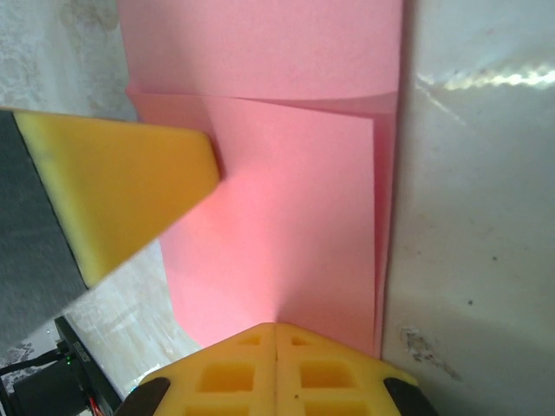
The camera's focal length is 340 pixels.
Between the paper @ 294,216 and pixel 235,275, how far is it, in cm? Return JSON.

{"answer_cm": 3.5}

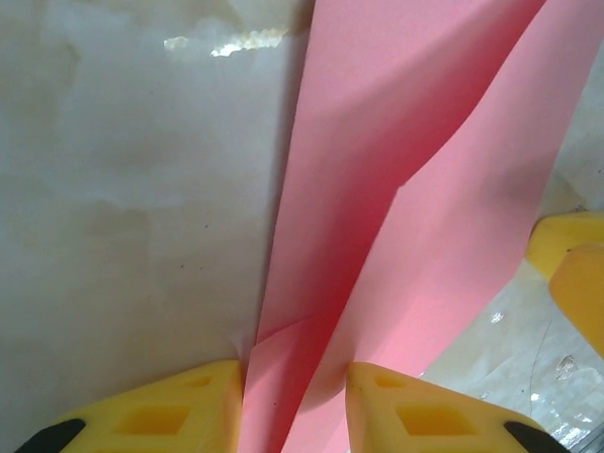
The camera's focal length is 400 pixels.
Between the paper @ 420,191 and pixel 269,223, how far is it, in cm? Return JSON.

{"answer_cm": 3.9}

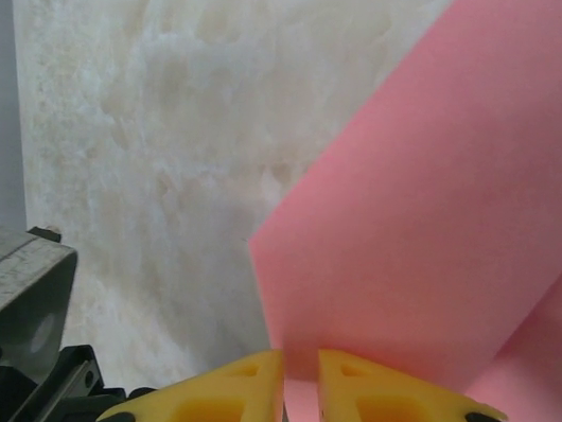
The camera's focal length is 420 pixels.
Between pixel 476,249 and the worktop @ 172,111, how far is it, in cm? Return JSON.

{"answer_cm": 16.1}

